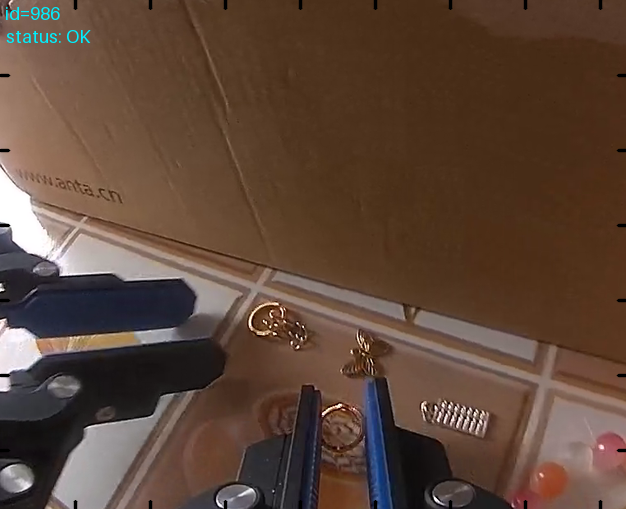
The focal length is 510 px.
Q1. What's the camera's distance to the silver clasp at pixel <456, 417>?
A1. Approximately 13.0 centimeters.

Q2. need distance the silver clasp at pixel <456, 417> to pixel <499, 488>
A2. About 2.4 centimeters apart.

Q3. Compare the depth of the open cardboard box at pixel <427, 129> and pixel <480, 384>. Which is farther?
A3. My answer is pixel <480, 384>.

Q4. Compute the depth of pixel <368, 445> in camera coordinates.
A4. About 9.9 centimeters from the camera.

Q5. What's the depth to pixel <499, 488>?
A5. 11.5 centimeters.

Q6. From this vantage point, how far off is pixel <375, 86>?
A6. Estimated at 9.3 centimeters.

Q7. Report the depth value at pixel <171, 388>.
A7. Looks like 13.2 centimeters.

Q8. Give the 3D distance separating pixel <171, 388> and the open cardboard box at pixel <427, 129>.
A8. Estimated: 9.4 centimeters.

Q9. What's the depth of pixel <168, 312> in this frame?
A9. Somewhere near 15.7 centimeters.

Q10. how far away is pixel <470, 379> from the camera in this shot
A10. It's 13.6 centimeters away.

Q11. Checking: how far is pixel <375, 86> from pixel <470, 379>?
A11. I'd say 8.7 centimeters.

